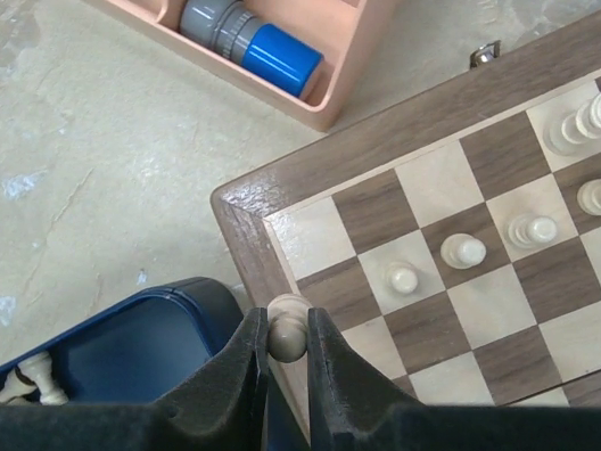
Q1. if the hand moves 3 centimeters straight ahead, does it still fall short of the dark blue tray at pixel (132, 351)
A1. Yes

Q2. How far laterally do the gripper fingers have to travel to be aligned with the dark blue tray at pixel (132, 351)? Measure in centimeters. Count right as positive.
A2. -8.6

